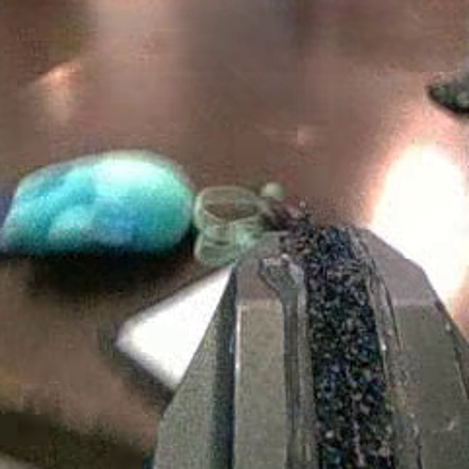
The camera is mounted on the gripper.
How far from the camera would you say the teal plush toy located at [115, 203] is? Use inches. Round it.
roughly 14 in
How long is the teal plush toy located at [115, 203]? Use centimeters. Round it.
roughly 8 cm
